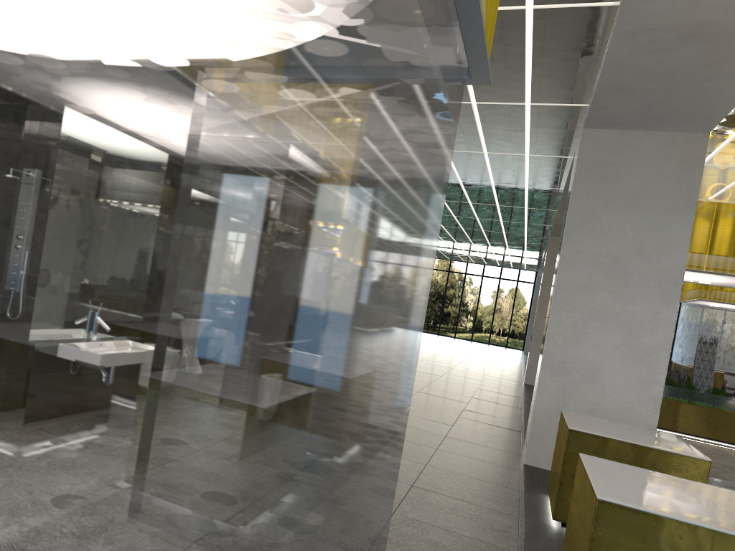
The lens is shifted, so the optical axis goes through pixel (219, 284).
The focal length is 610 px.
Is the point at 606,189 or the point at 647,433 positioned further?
the point at 606,189

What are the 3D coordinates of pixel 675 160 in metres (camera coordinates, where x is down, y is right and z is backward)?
(-1.84, 6.75, -9.03)

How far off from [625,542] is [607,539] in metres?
0.10

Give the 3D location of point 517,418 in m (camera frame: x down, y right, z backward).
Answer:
(3.06, 6.80, -13.99)

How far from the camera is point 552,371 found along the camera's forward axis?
31.5 ft

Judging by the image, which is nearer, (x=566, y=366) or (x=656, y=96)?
(x=656, y=96)

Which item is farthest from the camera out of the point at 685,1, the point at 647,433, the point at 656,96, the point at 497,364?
the point at 497,364

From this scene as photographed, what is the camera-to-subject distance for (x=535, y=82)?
947 cm

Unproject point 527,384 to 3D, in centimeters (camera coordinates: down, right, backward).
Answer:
(357, 1108, -2198)

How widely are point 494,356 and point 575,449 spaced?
1159 inches

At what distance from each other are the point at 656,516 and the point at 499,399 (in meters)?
13.6

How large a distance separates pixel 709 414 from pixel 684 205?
9340 millimetres

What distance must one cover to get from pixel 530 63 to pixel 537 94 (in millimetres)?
1200

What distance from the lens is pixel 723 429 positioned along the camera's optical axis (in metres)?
15.1

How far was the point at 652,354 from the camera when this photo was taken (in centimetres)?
904

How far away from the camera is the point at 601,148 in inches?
373

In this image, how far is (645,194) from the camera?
9178mm

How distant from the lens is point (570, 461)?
6.80 metres

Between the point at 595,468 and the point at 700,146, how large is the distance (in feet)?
21.6

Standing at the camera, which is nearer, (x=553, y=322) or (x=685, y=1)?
(x=685, y=1)

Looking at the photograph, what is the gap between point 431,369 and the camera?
2168 cm

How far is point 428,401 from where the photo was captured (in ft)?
47.0

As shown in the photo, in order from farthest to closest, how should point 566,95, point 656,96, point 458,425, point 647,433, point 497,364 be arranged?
point 497,364 > point 458,425 > point 566,95 > point 656,96 > point 647,433
